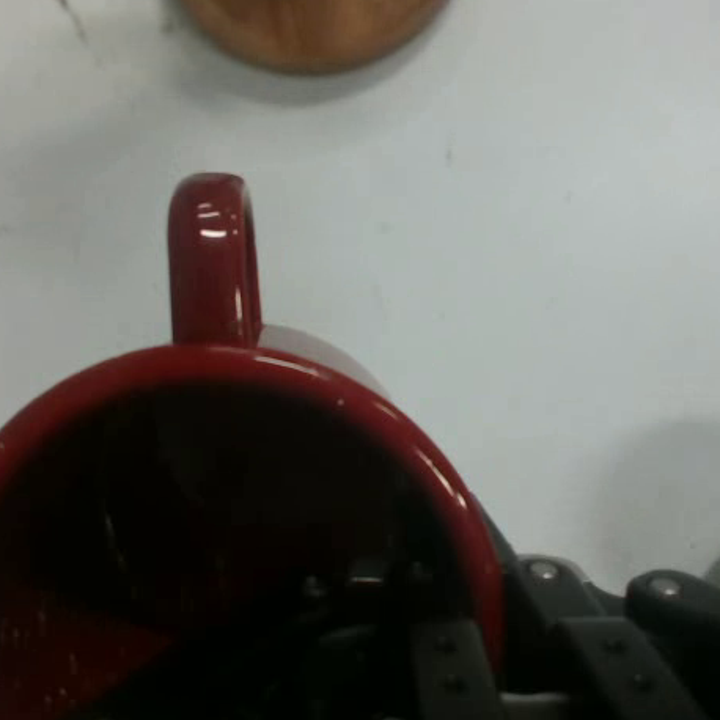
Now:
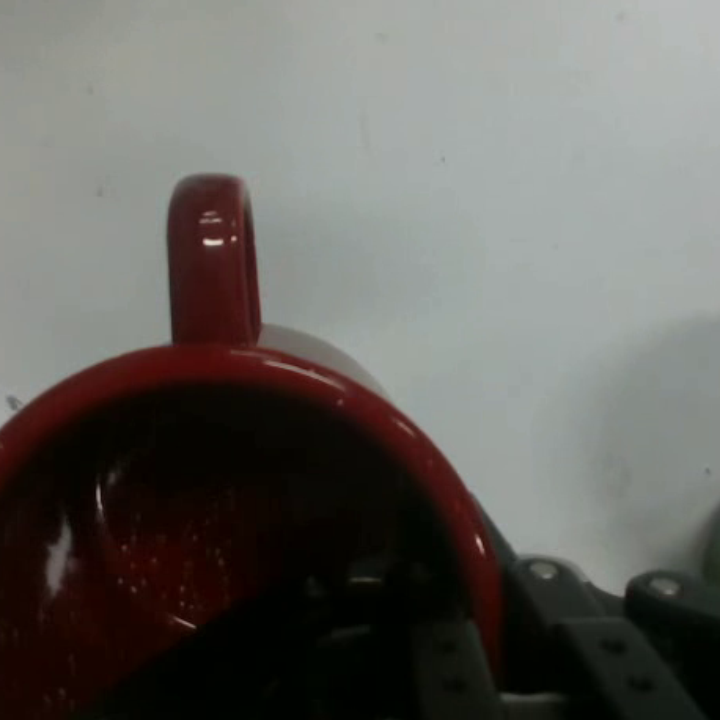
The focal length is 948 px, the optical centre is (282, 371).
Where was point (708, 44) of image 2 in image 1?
[651, 197]
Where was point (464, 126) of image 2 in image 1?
[466, 275]
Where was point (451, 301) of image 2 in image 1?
[473, 414]
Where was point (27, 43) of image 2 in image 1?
[109, 241]
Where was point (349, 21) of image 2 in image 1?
[366, 203]
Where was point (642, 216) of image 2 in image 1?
[618, 333]
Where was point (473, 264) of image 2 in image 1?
[488, 383]
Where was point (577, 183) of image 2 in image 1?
[563, 311]
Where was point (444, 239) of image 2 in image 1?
[461, 365]
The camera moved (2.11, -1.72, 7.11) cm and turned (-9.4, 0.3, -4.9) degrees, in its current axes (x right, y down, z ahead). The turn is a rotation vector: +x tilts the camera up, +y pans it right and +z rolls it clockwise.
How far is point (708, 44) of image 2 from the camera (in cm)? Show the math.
In image 1: (651, 197)
Lens distortion: small
Corrected for the turn = (651, 197) rotated by (9.4, -0.3, 4.9) degrees = (682, 65)
Shift in x = 682 - 708 = -26 px
Pixels from centre = 682 - 282 = 400 px
Depth = (focal length · move right - pixels from centre · move ahead) / shift = (948 · 2.11 - 400 · 7.11) / (-26) = (2000.28 - 2844) / (-26) = -843.72 / (-26) = 32.5 cm
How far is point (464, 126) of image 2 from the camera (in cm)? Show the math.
In image 1: (466, 275)
Lens distortion: small
Corrected for the turn = (466, 275) rotated by (9.4, -0.3, 4.9) degrees = (481, 131)
Shift in x = 481 - 464 = 17 px
Pixels from centre = 481 - 282 = 199 px
Depth = (focal length · move right - pixels from centre · move ahead) / shift = (948 · 2.11 - 199 · 7.11) / 17 = (2000.28 - 1414.89) / 17 = 585.39 / 17 = 34.4 cm
